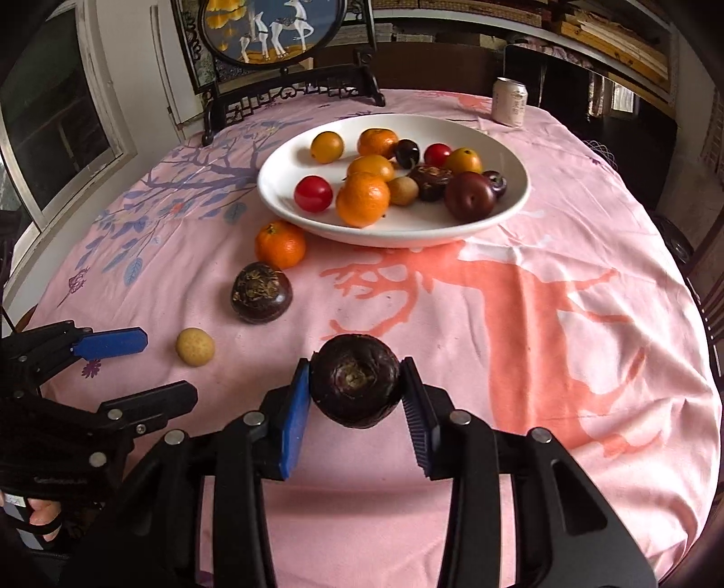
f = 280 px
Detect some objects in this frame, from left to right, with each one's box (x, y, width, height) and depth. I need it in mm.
1. white oval plate: [257, 114, 273, 134], 207 mm
2. red cherry tomato: [294, 175, 39, 38], 208 mm
3. red cherry tomato: [424, 143, 28, 24], 241 mm
4. beverage can: [491, 77, 37, 51], 338 mm

